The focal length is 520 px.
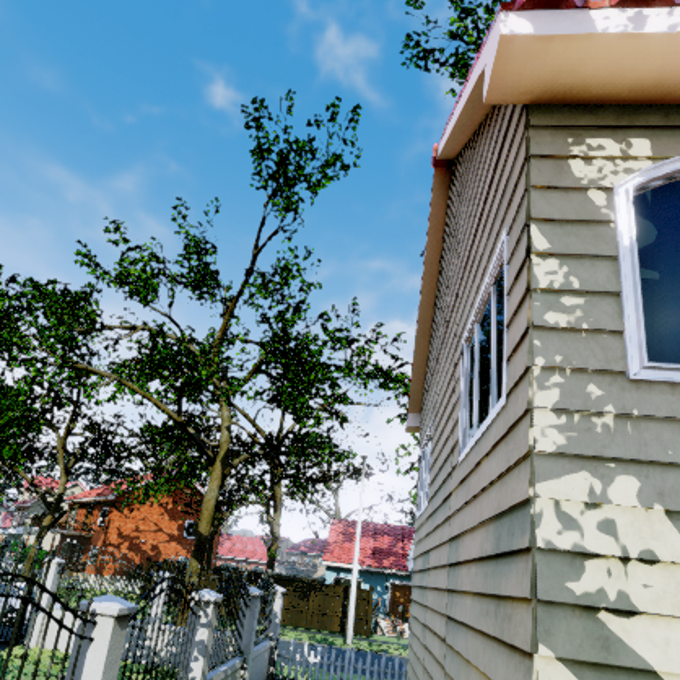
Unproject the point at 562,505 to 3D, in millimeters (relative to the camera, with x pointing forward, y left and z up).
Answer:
(2694, -1154, -877)

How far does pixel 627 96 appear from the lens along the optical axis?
3778mm

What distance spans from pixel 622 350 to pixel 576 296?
41 centimetres

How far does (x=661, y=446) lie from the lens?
279cm

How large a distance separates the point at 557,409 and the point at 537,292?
74cm

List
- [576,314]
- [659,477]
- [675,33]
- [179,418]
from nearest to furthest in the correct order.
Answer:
[659,477] < [576,314] < [675,33] < [179,418]

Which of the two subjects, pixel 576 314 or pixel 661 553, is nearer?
pixel 661 553

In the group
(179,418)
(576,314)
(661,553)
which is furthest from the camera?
(179,418)

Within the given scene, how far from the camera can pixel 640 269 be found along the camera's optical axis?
10.9 ft

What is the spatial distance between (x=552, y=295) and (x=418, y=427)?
8177 mm

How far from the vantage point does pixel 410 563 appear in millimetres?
10849

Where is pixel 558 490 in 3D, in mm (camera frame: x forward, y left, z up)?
(2716, -1143, -805)

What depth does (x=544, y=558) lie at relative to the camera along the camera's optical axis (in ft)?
8.47

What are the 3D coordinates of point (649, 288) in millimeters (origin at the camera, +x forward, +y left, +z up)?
(3266, -1837, 275)

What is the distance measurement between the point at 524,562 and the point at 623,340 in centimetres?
137

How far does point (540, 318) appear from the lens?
10.4 feet

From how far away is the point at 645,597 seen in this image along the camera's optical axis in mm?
2474

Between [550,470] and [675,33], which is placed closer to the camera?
[550,470]

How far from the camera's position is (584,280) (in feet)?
10.7

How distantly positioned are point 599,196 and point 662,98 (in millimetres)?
869

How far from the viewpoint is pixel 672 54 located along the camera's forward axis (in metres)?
3.50

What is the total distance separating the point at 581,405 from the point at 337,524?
123 feet

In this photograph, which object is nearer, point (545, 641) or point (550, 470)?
point (545, 641)
